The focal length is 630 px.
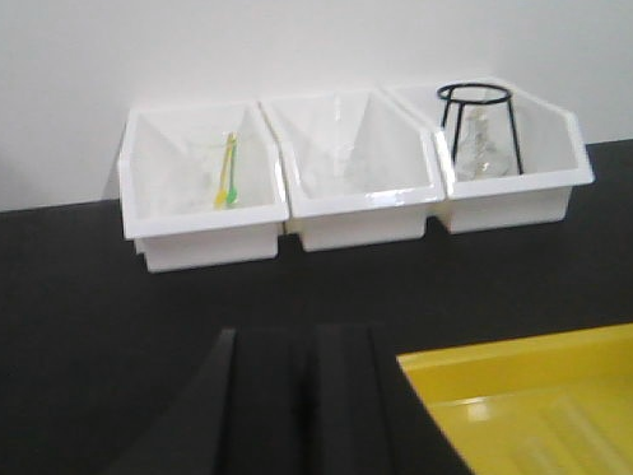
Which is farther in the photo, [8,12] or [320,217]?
[8,12]

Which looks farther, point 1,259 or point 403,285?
point 1,259

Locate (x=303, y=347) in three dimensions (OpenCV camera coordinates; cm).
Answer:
(-0.2, 1.8, 10.6)

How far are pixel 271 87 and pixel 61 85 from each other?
24.8cm

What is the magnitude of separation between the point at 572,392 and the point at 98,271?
1.455ft

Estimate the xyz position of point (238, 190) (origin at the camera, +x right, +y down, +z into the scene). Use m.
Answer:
(-0.089, -0.054, 0.715)

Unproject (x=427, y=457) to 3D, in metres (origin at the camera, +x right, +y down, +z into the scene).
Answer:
(0.014, 0.028, 0.081)

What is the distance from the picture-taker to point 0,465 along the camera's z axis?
41.4 cm

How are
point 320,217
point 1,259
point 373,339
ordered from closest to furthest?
point 373,339 → point 320,217 → point 1,259

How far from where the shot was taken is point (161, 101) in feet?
2.48

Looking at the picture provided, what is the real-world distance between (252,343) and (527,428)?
0.37 metres

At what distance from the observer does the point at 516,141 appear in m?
0.73

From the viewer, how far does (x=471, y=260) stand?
0.63m

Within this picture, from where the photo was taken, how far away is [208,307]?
0.57m

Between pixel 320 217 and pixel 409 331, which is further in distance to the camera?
pixel 320 217

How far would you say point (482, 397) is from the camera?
453 mm

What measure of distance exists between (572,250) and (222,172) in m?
0.38

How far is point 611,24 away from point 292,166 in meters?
0.52

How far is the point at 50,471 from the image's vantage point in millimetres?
407

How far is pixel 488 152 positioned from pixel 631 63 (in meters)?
0.29

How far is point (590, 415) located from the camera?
0.44 meters

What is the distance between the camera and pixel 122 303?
580 millimetres

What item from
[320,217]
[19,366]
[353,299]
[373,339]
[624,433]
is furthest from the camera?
[320,217]
